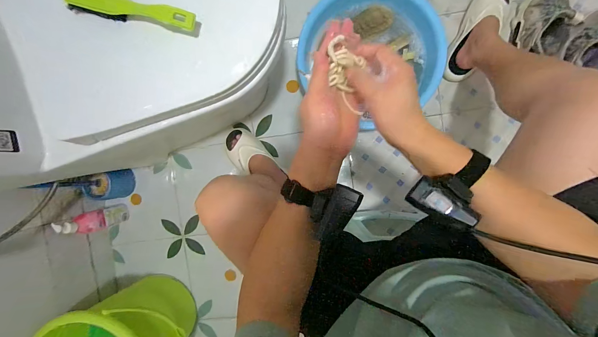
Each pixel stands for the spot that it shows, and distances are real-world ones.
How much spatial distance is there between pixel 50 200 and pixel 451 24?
4.018ft

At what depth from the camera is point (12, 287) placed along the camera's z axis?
0.63m

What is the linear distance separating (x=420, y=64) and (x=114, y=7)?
0.69 metres

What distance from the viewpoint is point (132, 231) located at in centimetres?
90.3

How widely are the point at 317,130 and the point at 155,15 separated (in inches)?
11.39

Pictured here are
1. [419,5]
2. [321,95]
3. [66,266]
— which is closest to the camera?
[321,95]

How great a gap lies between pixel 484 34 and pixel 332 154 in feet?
2.19

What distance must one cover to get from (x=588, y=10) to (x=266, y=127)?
0.96 m

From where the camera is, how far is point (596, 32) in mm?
653

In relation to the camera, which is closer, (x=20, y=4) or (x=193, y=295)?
(x=20, y=4)

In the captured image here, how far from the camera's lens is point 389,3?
25.57 inches

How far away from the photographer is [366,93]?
312mm

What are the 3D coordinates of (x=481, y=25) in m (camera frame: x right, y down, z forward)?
(0.489, -0.382, 0.681)

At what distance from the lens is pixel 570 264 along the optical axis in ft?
0.83

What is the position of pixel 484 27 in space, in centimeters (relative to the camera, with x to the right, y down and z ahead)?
(49.2, -37.5, 67.5)

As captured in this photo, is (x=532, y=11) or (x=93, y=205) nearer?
(x=532, y=11)

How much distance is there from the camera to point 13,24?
1.404 feet

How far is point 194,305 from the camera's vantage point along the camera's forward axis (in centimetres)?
90.1

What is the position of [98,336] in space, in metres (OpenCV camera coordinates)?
(-0.575, 0.481, 0.728)

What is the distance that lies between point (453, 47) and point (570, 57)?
0.28m

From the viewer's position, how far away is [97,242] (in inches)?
32.23

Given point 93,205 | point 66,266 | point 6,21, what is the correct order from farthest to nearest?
point 93,205 > point 66,266 > point 6,21

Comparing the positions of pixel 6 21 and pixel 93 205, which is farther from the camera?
pixel 93 205
